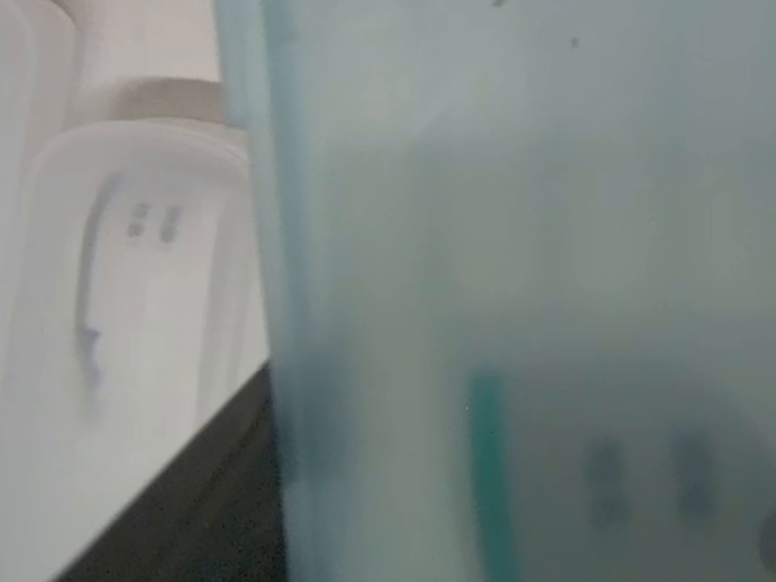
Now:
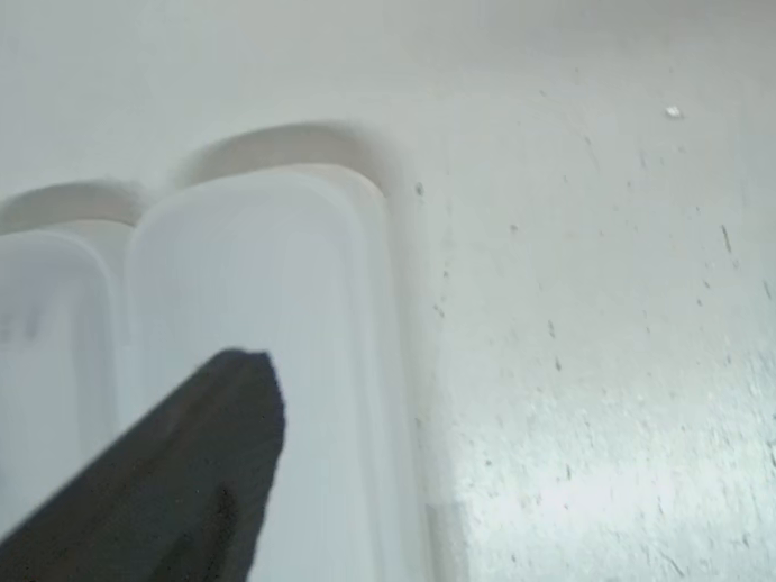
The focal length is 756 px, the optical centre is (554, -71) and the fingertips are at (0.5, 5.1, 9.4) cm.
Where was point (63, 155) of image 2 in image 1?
[225, 54]
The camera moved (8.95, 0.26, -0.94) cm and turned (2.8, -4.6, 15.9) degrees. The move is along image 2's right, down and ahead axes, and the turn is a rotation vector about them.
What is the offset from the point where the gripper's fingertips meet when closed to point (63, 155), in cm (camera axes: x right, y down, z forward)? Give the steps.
In image 1: (225, 54)
Lens distortion: small
Without the rotation = (225, 54) rotated by (-2.8, 4.6, -15.9) degrees = (341, 164)
Disparity in x = 341 - 63 = 278 px
Pixels from centre = 341 - 554 = -213 px
Depth = (focal length * move right - pixels from centre * move ahead) / disparity = (756 * 8.95 - (-213) * (-0.94)) / 278 = (6766.2 - 200.22) / 278 = 6565.98 / 278 = 23.6 cm
Right of the camera: about -15.5 cm
Down from the camera: about 6.6 cm
Offset = (right, down, depth) - fingertips = (-15.5, 6.6, 23.6) - (0.5, 5.1, 9.4) = (-16.0, 1.5, 14.2) cm
Would the fingertips close on that exact spot? no
